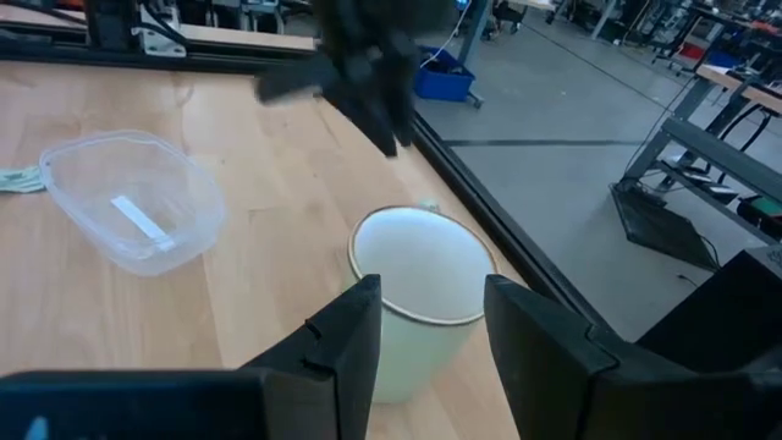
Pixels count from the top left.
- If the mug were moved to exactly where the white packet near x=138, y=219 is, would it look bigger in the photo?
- no
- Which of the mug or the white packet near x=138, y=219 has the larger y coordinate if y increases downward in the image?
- the mug
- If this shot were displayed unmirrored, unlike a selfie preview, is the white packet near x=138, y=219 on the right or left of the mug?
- left
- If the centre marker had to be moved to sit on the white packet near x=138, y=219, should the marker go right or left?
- left
